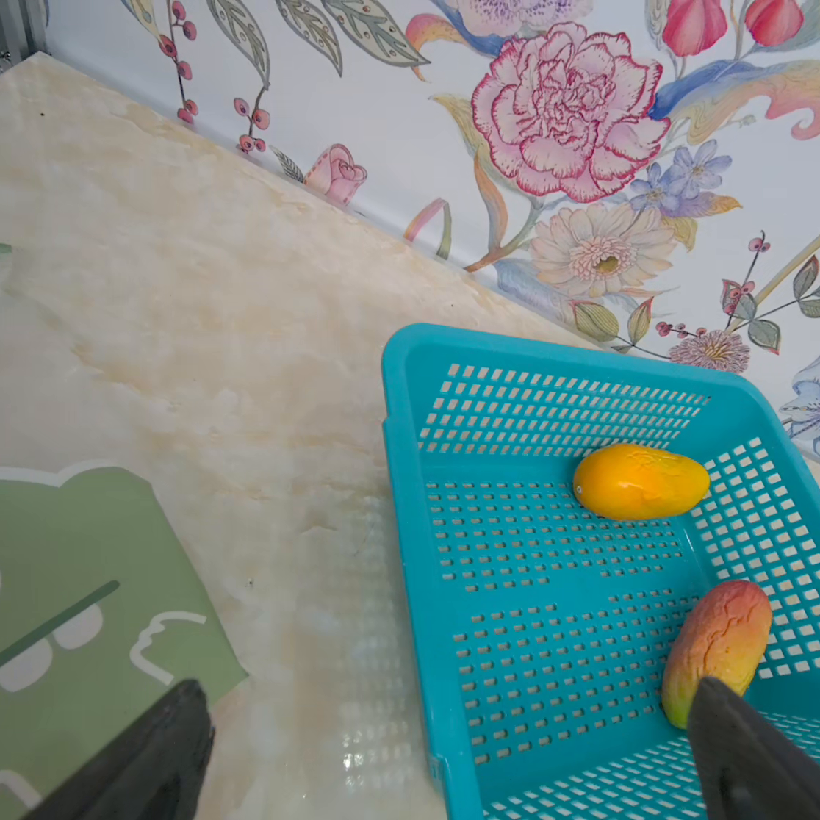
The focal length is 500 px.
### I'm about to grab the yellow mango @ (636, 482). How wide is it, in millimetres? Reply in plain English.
The physical width of the yellow mango @ (636, 482) comes out to 53 millimetres.

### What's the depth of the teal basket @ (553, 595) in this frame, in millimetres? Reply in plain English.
The teal basket @ (553, 595) sits 355 millimetres from the camera.

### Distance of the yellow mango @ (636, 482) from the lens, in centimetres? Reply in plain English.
The range from the camera to the yellow mango @ (636, 482) is 37 centimetres.

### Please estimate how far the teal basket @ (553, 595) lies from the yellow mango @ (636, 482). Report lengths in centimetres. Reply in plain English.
The vector from the teal basket @ (553, 595) to the yellow mango @ (636, 482) has a length of 10 centimetres.

